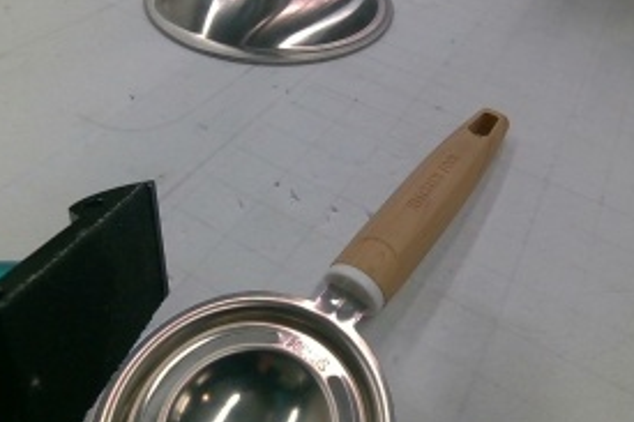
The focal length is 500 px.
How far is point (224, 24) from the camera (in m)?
0.273
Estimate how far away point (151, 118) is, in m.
0.220
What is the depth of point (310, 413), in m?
0.139
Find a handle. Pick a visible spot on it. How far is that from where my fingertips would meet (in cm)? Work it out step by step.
Where the fingertips would meet: at (395, 208), depth ≈ 11.4 cm
Handle: at (429, 185), depth ≈ 18.4 cm
Forward = object depth - fingertip depth = 18.4 - 11.4 = 7.0 cm
Right of the fingertips ≈ 1.9 cm
Down from the fingertips ≈ -0.4 cm
Straight-line distance = sqrt(forward^2 + right^2 + down^2) = sqrt(7.0^2 + 1.9^2 + (-0.4)^2) = 7.3 cm
